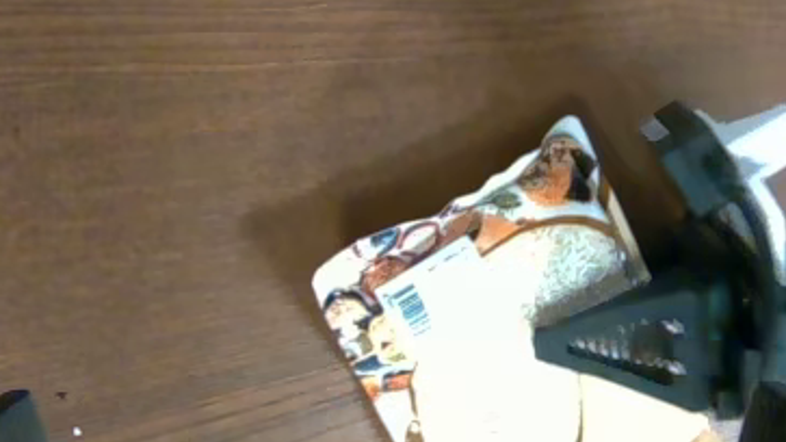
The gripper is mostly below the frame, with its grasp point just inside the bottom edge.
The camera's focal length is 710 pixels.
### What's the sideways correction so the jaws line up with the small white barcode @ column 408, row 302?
4 millimetres right

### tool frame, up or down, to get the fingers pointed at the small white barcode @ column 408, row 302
down

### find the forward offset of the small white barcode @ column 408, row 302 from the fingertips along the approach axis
about 186 millimetres

